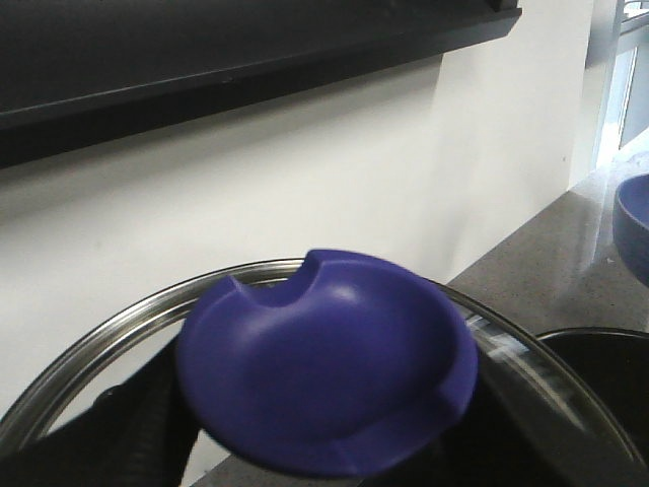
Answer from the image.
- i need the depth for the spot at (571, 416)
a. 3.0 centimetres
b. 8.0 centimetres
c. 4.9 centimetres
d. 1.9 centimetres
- b
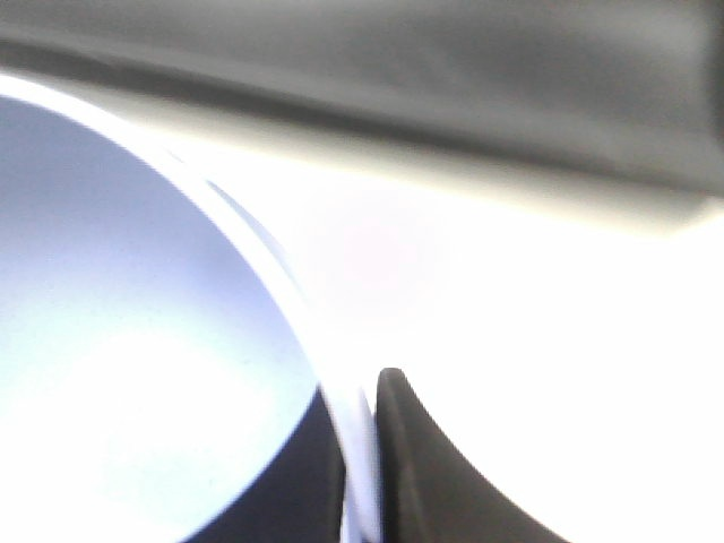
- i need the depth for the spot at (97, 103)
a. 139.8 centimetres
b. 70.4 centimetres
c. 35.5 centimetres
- c
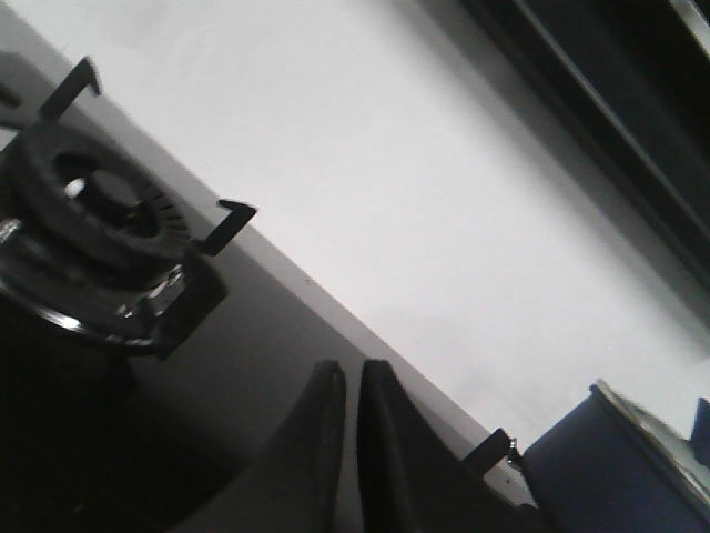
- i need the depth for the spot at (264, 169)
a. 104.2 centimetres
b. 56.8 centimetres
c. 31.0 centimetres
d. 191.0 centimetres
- b
